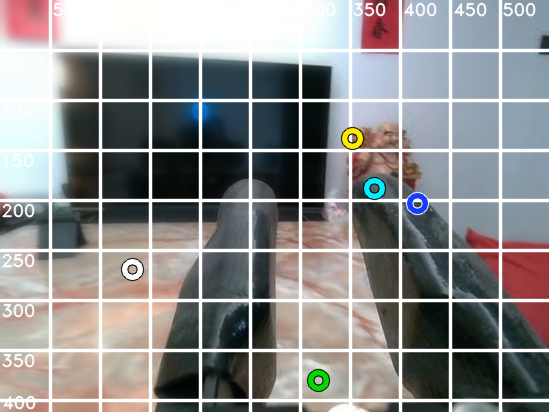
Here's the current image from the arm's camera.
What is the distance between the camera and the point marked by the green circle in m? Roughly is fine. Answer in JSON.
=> {"answer_m": 0.32}
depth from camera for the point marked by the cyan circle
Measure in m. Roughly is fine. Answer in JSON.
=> {"answer_m": 0.09}
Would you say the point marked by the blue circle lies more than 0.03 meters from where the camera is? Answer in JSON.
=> {"answer": true}
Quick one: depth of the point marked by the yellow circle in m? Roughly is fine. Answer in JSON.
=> {"answer_m": 1.49}
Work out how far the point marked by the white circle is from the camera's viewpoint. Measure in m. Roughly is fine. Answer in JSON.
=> {"answer_m": 0.58}
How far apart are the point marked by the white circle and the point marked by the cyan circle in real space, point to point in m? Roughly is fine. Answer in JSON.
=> {"answer_m": 0.57}
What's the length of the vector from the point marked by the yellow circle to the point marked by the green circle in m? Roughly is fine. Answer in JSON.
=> {"answer_m": 1.29}
